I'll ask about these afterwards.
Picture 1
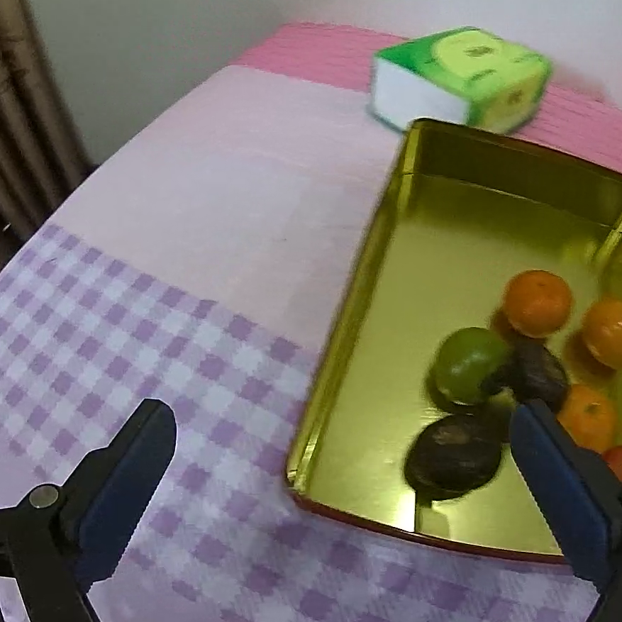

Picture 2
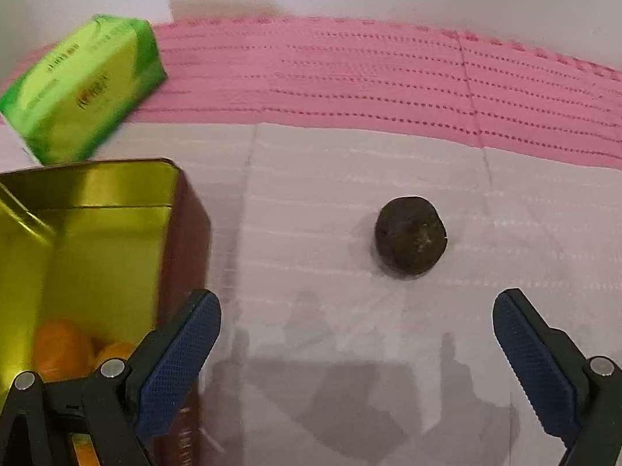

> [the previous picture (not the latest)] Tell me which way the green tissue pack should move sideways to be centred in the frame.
left
